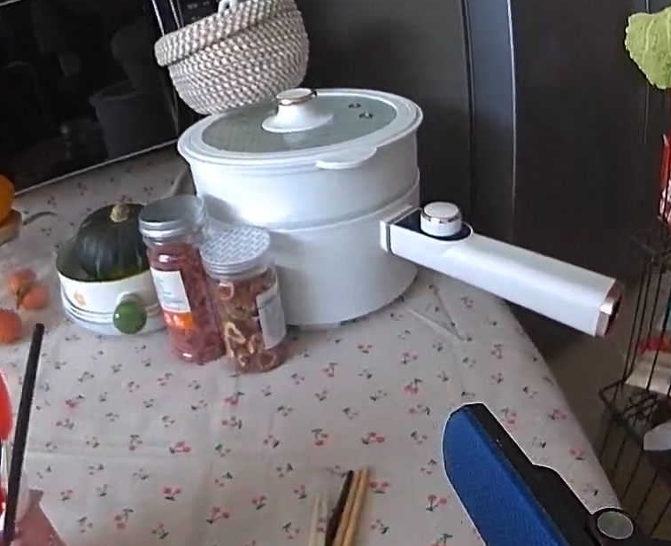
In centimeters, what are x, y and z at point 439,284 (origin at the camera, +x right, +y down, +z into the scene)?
(10.9, 1.3, 56.2)

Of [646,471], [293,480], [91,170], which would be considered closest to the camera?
[293,480]

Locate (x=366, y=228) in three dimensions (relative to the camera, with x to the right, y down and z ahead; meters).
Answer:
(0.026, -0.037, 0.463)

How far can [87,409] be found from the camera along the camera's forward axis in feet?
1.429

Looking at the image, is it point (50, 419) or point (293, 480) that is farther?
point (50, 419)

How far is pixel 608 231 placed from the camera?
84.1 cm

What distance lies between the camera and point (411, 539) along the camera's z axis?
1.059 feet

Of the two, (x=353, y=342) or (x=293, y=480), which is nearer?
(x=293, y=480)

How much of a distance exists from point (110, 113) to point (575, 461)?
63.7cm

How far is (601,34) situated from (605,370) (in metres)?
0.524

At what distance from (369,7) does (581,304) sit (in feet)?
1.746

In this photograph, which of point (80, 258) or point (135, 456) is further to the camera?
point (80, 258)

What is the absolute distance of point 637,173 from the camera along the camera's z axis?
852 millimetres

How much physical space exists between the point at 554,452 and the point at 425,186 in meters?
0.468

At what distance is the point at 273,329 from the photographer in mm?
456

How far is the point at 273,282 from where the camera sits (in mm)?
445

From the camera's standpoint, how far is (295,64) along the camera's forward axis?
1.780ft

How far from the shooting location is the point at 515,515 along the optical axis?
0.283ft

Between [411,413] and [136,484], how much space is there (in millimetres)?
218

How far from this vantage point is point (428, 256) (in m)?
0.445

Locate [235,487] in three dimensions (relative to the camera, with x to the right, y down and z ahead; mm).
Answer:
(-67, 155, 367)

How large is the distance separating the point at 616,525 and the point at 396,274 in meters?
0.440

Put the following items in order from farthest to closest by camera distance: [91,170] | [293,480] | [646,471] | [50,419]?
1. [91,170]
2. [646,471]
3. [50,419]
4. [293,480]
